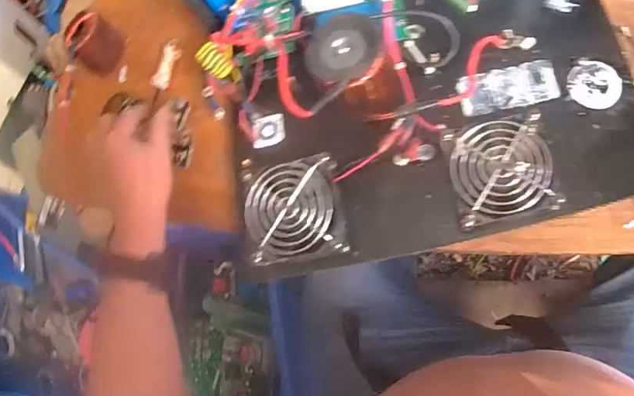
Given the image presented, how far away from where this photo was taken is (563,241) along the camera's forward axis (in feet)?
1.21

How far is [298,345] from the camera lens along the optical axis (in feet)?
2.31

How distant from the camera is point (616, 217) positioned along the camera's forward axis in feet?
1.17

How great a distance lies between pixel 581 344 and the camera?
18.21 inches

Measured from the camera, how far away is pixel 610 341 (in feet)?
1.48

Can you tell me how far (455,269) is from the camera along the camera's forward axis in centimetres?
111.4

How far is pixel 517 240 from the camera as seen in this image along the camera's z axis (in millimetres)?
384
